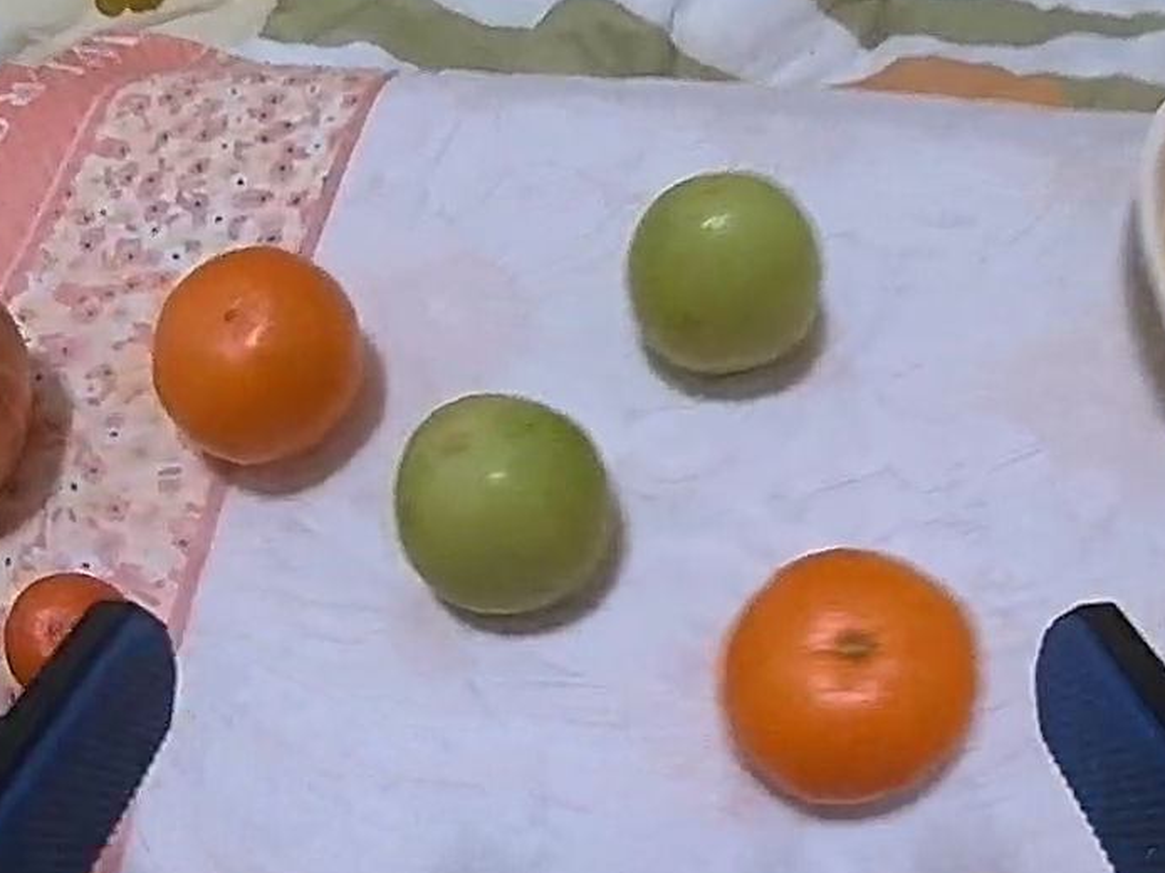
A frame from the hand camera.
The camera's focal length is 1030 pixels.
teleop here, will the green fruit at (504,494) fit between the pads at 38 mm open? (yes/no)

No.

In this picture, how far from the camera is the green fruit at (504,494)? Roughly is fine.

0.23 m.

